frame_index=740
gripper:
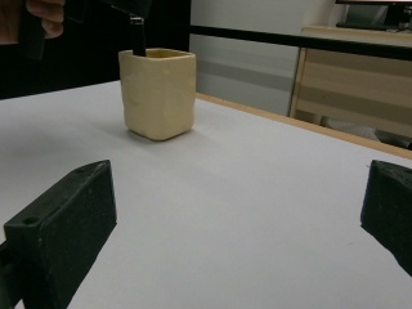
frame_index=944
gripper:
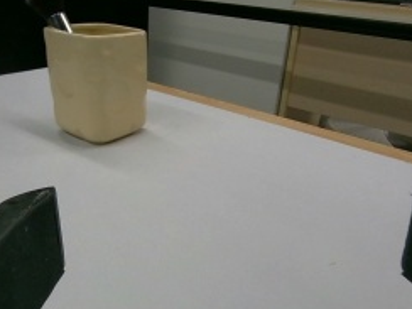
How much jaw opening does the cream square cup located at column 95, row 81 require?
3.8 inches.

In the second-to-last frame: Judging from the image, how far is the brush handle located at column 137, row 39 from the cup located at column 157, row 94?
3.3 inches.

